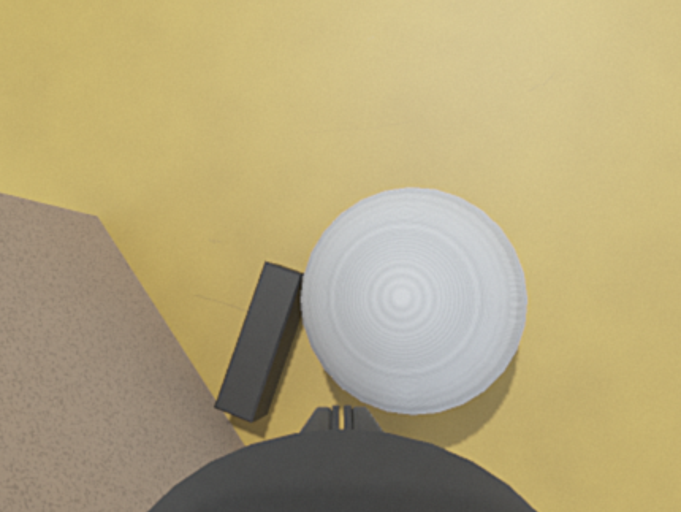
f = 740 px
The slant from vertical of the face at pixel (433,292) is 78°.
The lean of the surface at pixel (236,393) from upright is 90°.
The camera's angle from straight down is 11°.
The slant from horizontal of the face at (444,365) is 37°.
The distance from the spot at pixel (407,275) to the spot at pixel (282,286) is 2.5 inches.
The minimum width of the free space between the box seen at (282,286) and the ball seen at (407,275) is 0.3 inches.
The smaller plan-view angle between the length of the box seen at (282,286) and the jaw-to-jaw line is 70°.
